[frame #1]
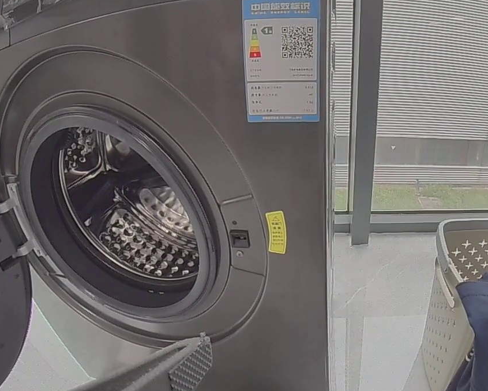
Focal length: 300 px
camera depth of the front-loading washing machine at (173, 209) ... 69 centimetres.
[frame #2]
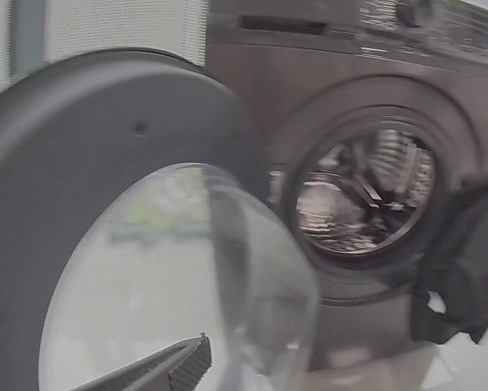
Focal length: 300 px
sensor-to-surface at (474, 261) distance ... 29 centimetres.
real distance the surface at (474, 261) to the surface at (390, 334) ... 42 centimetres.
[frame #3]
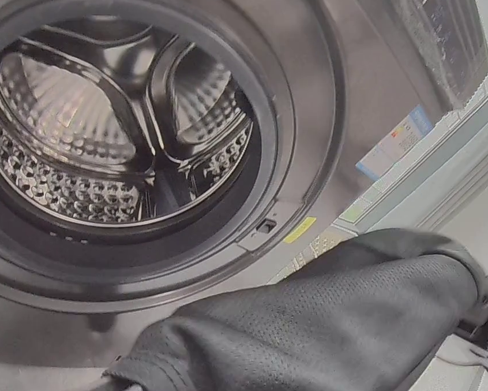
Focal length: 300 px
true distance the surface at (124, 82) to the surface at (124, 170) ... 18 centimetres.
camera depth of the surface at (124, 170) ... 61 centimetres.
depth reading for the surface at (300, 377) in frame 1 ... 45 centimetres.
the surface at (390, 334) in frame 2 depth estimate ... 62 centimetres.
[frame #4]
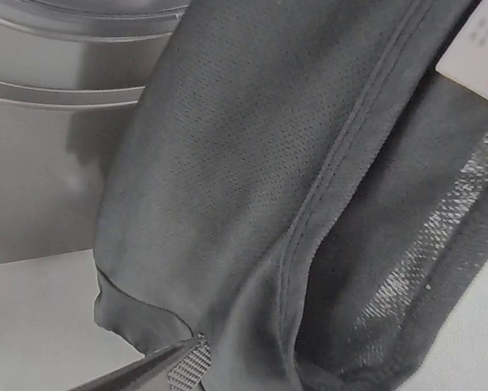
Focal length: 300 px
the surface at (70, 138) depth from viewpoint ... 26 centimetres.
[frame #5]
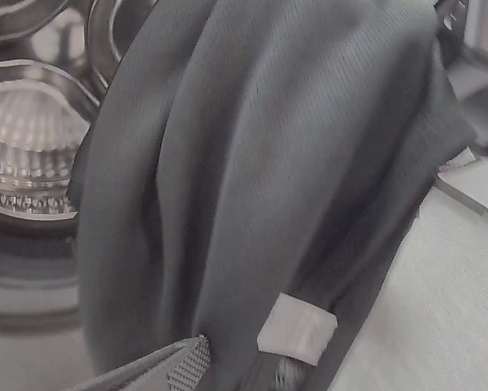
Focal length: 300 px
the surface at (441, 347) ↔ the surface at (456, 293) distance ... 36 centimetres.
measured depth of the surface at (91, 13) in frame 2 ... 101 centimetres.
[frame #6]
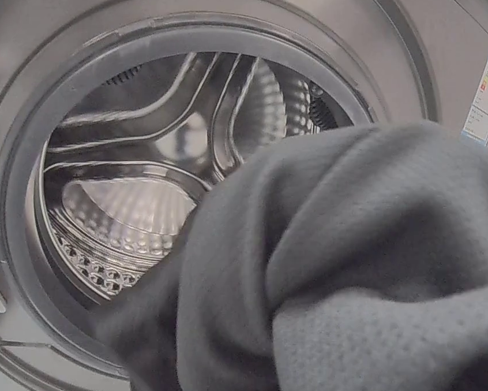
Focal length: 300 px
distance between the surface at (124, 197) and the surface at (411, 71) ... 45 centimetres.
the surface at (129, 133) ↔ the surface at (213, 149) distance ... 13 centimetres.
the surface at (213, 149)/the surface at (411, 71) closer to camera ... The surface at (411, 71).
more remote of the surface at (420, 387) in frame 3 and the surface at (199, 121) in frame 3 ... The surface at (420, 387) in frame 3.
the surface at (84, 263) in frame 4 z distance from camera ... 39 centimetres.
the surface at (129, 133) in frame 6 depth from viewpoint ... 46 centimetres.
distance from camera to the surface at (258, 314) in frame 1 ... 40 centimetres.
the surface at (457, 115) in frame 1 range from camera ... 85 centimetres.
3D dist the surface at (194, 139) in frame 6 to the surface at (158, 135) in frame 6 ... 6 centimetres.
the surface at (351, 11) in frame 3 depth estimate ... 21 centimetres.
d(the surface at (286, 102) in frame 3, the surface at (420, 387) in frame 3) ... 146 centimetres.
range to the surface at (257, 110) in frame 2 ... 42 centimetres.
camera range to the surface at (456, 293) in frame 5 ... 90 centimetres.
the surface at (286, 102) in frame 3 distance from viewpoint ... 27 centimetres.
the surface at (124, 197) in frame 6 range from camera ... 50 centimetres.
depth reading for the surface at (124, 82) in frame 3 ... 50 centimetres.
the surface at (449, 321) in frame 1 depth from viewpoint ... 40 centimetres.
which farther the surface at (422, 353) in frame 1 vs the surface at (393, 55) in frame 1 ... The surface at (393, 55) in frame 1.
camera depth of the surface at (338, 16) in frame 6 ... 18 centimetres.
